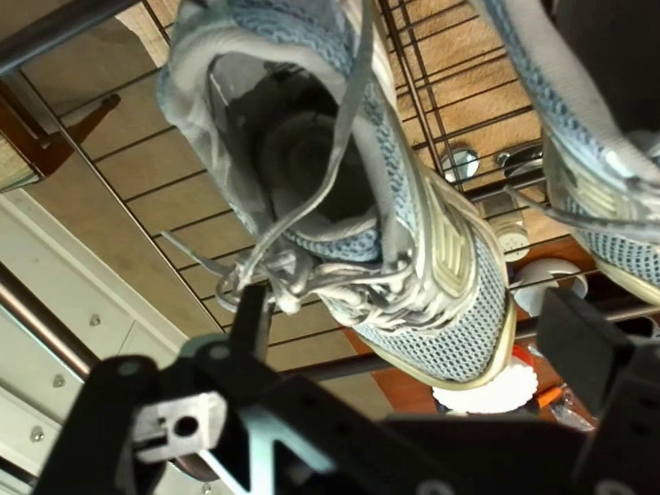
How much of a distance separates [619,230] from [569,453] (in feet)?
0.406

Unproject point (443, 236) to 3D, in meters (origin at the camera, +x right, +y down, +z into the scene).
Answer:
(0.043, -0.004, 0.196)

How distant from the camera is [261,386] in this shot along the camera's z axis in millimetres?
98

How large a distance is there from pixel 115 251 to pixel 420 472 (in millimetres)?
1860

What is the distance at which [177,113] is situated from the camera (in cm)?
16.2

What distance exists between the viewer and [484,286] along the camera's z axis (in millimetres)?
235

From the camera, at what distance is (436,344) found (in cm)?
26.0

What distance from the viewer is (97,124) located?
136.8cm

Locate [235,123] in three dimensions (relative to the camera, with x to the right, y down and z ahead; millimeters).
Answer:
(-41, -54, 219)

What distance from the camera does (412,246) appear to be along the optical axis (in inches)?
7.01

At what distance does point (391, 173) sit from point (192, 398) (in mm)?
100

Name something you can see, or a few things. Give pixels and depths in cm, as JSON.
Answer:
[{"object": "sneaker", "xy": [353, 247], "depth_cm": 17.7}]

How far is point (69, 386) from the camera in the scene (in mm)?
1502

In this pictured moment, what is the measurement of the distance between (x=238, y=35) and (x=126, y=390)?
10.6 centimetres

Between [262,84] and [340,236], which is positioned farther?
[262,84]

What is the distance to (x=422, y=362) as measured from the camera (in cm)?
27.0

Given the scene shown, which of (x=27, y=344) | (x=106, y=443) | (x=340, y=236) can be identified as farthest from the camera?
(x=27, y=344)

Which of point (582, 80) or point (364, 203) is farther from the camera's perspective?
point (364, 203)
